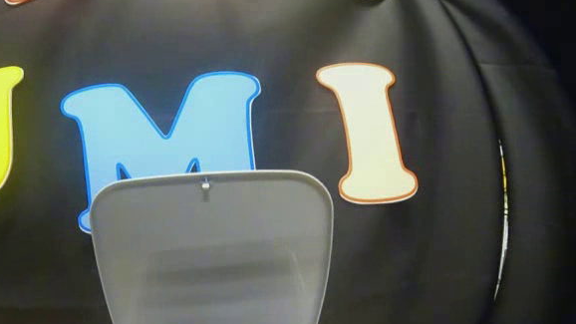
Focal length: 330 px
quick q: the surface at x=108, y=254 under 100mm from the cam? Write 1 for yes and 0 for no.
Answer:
0
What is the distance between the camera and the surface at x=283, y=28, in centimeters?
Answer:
about 59cm
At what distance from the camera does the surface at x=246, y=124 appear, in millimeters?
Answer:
about 547mm
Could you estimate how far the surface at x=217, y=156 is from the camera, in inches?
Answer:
about 21in
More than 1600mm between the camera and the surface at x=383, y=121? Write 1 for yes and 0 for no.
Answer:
0
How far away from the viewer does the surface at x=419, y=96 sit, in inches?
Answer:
about 26in
